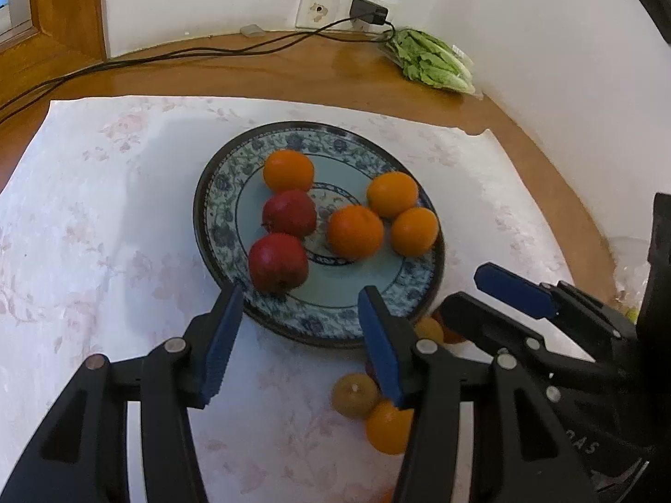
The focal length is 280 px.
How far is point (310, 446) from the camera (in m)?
0.12
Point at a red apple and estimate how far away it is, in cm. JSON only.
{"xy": [278, 260], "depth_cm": 13.8}
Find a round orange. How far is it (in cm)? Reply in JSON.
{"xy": [288, 170], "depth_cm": 17.8}
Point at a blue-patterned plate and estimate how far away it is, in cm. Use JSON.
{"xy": [319, 312], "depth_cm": 15.5}
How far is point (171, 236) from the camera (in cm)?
16.6
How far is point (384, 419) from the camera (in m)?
0.11
